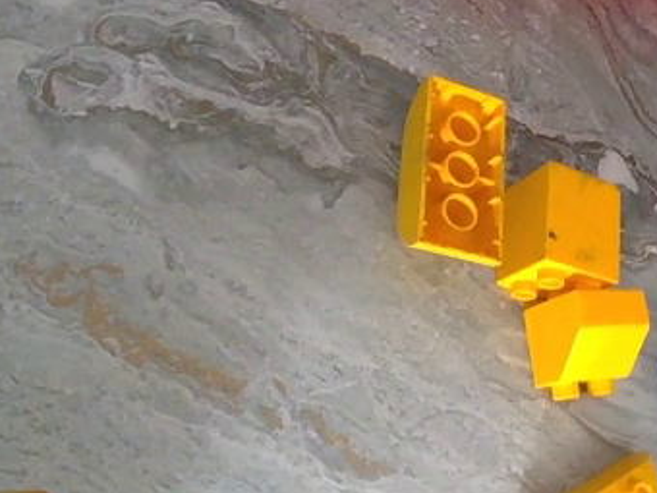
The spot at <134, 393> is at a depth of 22.0 centimeters.
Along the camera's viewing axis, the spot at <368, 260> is 25.8 centimeters out.
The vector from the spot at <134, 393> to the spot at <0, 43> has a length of 11.1 centimeters.
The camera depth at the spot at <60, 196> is 23.0 centimeters.
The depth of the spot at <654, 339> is 29.2 centimeters.
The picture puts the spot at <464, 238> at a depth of 24.9 centimeters.
